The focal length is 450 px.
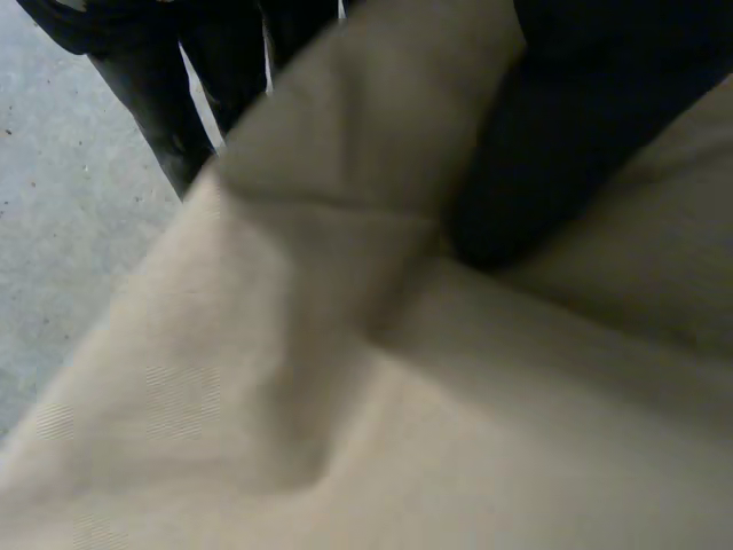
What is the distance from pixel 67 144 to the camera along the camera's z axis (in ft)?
1.414

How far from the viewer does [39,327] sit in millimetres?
431

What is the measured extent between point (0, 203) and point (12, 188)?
0.017 m

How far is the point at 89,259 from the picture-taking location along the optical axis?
441 millimetres

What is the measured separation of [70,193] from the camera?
0.434 metres

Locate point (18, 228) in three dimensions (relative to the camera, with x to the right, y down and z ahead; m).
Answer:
(-0.331, -0.048, 0.422)

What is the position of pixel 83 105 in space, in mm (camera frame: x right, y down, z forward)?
(-277, -168, 433)

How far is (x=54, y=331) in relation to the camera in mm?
435

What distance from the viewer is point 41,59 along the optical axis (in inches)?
16.61

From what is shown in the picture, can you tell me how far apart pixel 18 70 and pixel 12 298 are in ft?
0.702

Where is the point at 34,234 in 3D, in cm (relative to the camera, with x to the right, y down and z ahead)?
(-31.9, -4.3, 42.7)

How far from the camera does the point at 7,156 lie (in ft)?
1.370

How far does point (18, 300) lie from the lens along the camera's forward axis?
1.395ft

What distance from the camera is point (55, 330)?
17.14 inches
